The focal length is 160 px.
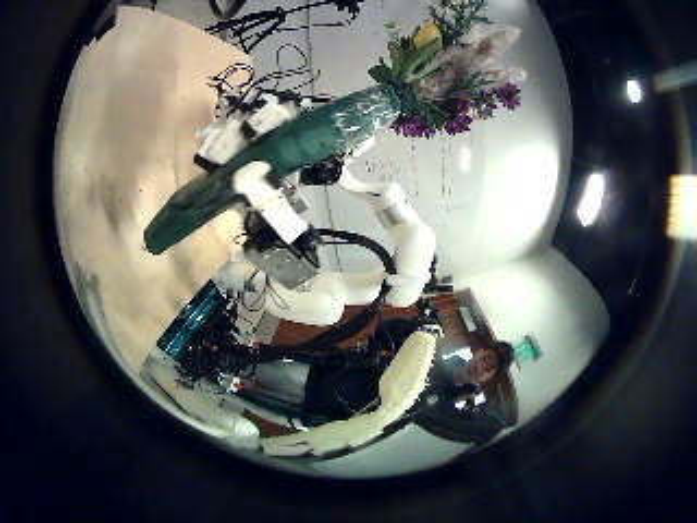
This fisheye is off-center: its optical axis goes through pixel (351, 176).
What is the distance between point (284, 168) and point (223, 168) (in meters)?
0.043

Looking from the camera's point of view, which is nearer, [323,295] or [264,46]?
[323,295]

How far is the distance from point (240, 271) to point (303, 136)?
0.542 metres

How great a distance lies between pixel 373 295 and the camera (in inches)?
13.45

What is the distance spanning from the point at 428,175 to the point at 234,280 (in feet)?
3.766

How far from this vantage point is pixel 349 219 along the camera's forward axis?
1.244 m

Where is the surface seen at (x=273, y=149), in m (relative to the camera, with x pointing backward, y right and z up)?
(-0.099, -0.050, 0.017)

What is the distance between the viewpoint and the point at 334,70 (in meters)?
0.948

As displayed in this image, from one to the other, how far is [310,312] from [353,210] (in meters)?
0.933

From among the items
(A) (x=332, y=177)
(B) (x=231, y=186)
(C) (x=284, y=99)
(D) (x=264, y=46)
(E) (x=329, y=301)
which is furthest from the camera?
(D) (x=264, y=46)

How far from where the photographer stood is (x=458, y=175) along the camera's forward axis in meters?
1.020

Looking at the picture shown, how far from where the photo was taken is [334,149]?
111 mm

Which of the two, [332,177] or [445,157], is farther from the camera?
[445,157]

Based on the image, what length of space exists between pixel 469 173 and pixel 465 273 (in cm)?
104.8

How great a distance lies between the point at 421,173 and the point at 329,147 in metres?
1.058

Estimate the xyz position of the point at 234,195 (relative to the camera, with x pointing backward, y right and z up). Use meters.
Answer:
(-0.089, -0.073, -0.011)

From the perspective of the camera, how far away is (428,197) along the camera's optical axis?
3.573ft

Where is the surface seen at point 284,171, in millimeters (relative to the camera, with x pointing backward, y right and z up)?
(-107, -45, 4)

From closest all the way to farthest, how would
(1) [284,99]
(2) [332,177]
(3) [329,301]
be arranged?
1. (1) [284,99]
2. (2) [332,177]
3. (3) [329,301]

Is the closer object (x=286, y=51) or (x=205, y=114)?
(x=205, y=114)

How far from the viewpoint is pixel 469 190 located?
104.3 centimetres

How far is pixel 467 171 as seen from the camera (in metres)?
1.004

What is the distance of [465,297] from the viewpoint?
1116 millimetres
